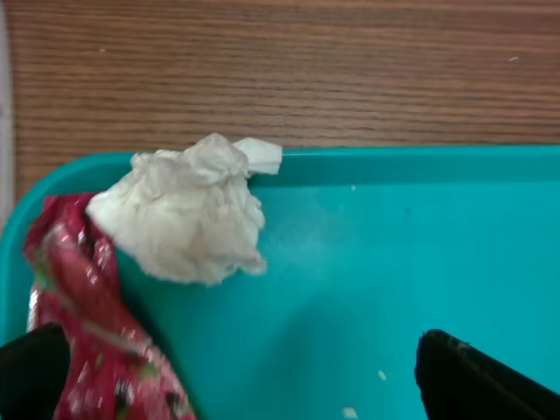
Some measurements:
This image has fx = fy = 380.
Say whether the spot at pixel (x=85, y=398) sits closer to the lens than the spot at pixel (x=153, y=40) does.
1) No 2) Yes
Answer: 2)
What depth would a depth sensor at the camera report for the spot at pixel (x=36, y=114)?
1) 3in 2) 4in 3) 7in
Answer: 3)
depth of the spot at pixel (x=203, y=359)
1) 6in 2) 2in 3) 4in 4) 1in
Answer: 1)
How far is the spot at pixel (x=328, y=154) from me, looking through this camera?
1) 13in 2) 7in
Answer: 2)
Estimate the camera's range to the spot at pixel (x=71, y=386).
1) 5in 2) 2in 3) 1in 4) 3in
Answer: 1)
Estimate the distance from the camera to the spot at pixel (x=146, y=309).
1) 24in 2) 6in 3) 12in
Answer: 2)
